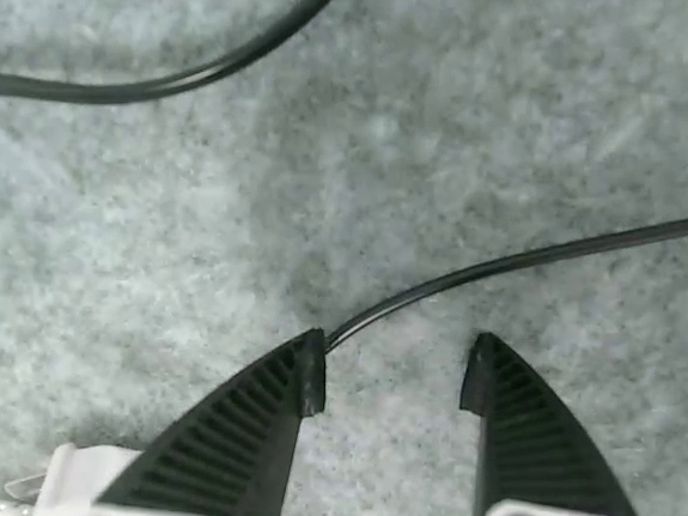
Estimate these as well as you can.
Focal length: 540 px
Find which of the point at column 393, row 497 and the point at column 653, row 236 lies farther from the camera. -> The point at column 393, row 497.
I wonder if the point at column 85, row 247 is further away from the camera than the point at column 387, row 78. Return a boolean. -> True
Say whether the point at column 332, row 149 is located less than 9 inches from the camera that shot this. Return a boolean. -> True
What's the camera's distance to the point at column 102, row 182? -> ~5.3 inches.
